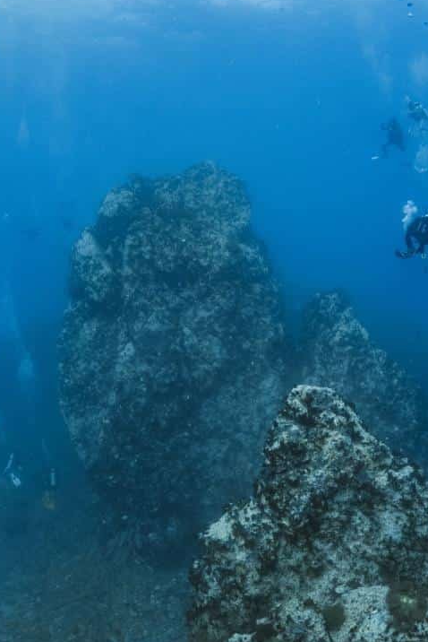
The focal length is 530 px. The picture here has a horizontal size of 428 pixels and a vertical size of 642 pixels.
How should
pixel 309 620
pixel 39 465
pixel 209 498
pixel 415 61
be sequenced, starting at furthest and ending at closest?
pixel 415 61
pixel 39 465
pixel 209 498
pixel 309 620

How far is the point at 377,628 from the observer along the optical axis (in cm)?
484

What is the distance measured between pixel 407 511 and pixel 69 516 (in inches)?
494

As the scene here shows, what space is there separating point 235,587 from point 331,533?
129 centimetres

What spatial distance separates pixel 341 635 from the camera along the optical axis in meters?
5.07

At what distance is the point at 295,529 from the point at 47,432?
66.2 feet

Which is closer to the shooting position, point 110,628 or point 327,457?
point 327,457

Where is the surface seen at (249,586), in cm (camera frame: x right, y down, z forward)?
(41, 305, 596)

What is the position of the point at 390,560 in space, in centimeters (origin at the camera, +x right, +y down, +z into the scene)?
(202, 274, 588)

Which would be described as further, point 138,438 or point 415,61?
point 415,61

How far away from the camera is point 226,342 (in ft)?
48.1

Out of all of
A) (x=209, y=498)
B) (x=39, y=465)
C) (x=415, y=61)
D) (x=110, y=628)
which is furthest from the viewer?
(x=415, y=61)

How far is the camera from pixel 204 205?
1733 cm

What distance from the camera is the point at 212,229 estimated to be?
16166mm

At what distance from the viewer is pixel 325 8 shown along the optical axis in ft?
101

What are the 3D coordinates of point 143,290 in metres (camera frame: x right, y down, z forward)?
(-1.95, -0.84, 14.98)

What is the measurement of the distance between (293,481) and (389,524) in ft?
3.99

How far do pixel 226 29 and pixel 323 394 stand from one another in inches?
1283

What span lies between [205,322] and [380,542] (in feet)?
30.7

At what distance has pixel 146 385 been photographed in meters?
13.7

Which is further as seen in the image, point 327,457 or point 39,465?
point 39,465

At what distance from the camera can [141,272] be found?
49.4ft

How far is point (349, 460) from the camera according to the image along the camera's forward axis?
6.22 m
